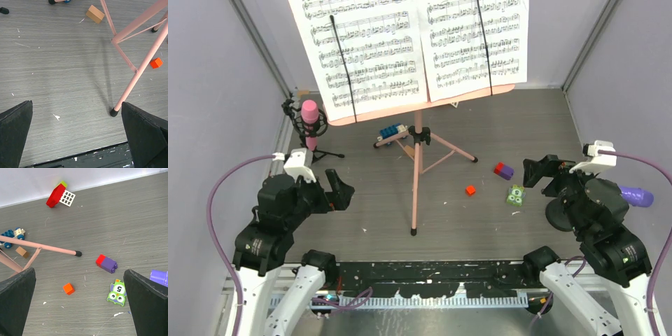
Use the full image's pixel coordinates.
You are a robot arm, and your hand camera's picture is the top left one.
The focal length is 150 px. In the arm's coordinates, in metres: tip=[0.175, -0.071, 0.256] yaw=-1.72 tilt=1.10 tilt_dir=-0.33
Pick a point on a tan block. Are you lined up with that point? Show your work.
Tan block: at (95, 14)
Going straight down, the gripper lands at: (45, 110)
Gap right in the image ≈ 0.130 m
Gap up in the image ≈ 0.283 m
Image right, in the arm's axes = (cos(yaw), sin(yaw)) = (cos(-1.72), sin(-1.72)) = (-0.149, -0.989)
Image up, in the arm's axes = (-sin(yaw), cos(yaw)) = (0.989, -0.149)
Move = gap right × image right + gap up × image up = 0.130 × (-0.149, -0.989) + 0.283 × (0.989, -0.149) = (0.261, -0.171) m
Goal = tip + move = (0.175, -0.071) + (0.261, -0.171) = (0.436, -0.242) m
Distance to move = √(0.261² + (-0.171)²) = 0.312 m
Lined up (within 0.02 m)? 0.312 ≥ 0.02, so no
